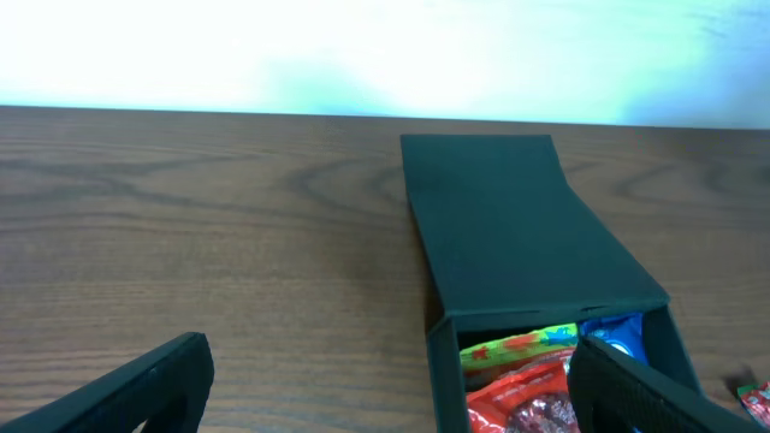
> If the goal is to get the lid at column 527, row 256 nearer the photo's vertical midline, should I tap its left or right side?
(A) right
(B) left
A
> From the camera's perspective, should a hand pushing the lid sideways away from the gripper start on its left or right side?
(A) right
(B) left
B
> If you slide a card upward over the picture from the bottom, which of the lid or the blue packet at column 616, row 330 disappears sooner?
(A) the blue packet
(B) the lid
A
